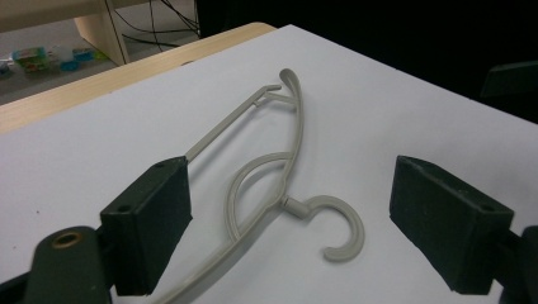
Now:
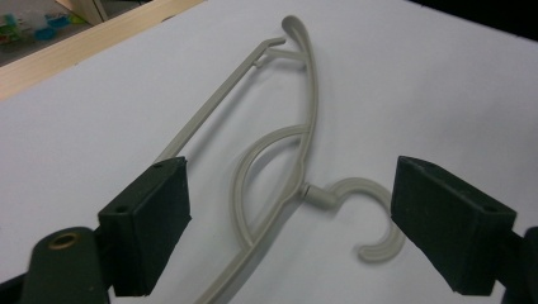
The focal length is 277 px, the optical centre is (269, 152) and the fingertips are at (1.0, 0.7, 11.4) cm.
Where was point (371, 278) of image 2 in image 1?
[332, 274]
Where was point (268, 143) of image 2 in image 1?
[259, 164]
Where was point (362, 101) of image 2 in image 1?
[339, 138]
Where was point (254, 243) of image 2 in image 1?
[240, 236]
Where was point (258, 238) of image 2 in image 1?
[244, 233]
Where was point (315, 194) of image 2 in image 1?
[293, 204]
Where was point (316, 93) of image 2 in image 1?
[302, 129]
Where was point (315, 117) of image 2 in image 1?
[299, 146]
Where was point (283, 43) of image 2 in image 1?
[279, 89]
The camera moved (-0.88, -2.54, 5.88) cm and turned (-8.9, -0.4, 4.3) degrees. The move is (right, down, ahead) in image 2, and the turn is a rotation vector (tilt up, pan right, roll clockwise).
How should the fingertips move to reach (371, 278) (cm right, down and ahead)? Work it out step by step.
In image 1: (332, 274)
Lens distortion: small
With the camera's turn undone = (332, 274) rotated by (8.9, 0.4, -4.3) degrees = (338, 221)
Shift in y = 221 - 278 = -57 px
Pixels from centre = 221 - 152 = 69 px
Depth = (focal length * move down - pixels from centre * move ahead) / shift = (277 * (-2.54) - 69 * 5.88) / (-57) = (-703.58 - 405.72) / (-57) = -1109.3 / (-57) = 19.5 cm
Right of the camera: about 7.3 cm
Down from the camera: about 9.0 cm
Offset = (right, down, depth) - fingertips = (7.3, 9.0, 19.5) - (1.0, 0.7, 11.4) = (6.3, 8.3, 8.1) cm
Between the fingers? no
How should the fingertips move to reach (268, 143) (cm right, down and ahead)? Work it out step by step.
In image 1: (259, 164)
Lens distortion: small
With the camera's turn undone = (259, 164) rotated by (8.9, 0.4, -4.3) degrees = (260, 122)
Shift in y = 122 - 143 = -21 px
Pixels from centre = 122 - 152 = -30 px
Depth = (focal length * move down - pixels from centre * move ahead) / shift = (277 * (-2.54) - (-30) * 5.88) / (-21) = (-703.58 - (-176.4)) / (-21) = -527.18 / (-21) = 25.1 cm
Right of the camera = (x - centre x) * depth / focal length = (268 - 269) * 25.1 / 277 = -0.1 cm
Down from the camera = (y - centre y) * depth / focal length = (143 - 152) * 25.1 / 277 = -0.8 cm
Offset = (right, down, depth) - fingertips = (-0.1, -0.8, 25.1) - (1.0, 0.7, 11.4) = (-1.1, -1.5, 13.7) cm
Between the fingers? no
